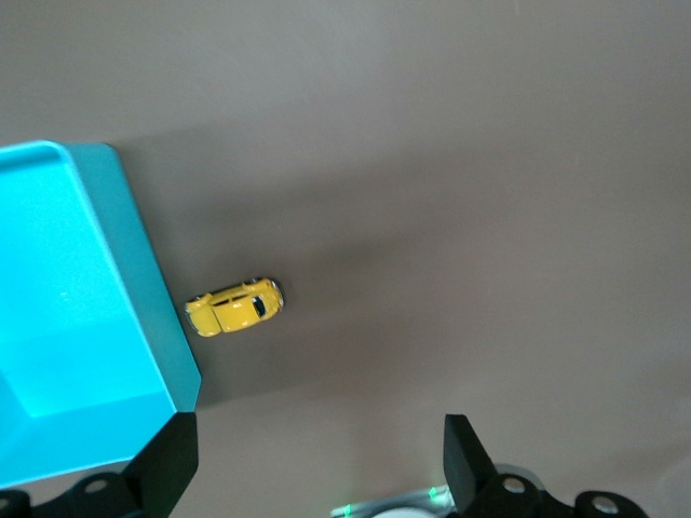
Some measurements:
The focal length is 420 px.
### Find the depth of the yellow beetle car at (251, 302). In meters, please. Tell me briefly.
The estimated depth of the yellow beetle car at (251, 302) from the camera is 0.464 m.

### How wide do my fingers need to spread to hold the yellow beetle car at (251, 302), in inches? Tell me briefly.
In reality, the yellow beetle car at (251, 302) is 1.9 in wide.

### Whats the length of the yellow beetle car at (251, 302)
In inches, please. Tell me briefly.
Lengthwise, the yellow beetle car at (251, 302) comes in at around 4.3 in.

